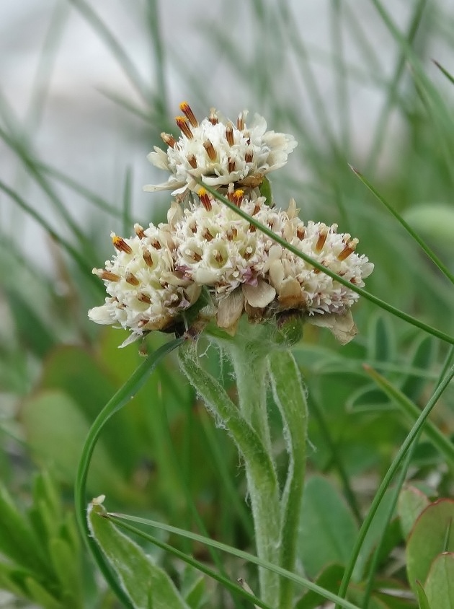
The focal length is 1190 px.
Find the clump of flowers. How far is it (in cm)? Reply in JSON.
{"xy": [227, 241], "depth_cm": 8.0}
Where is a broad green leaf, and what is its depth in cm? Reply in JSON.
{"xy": [91, 399], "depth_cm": 12.2}
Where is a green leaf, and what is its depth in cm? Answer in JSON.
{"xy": [64, 439], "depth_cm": 11.7}
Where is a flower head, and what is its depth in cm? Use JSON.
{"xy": [220, 152], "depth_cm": 8.4}
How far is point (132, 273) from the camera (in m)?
0.081
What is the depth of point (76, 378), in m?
0.121
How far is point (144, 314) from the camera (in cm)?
8.0
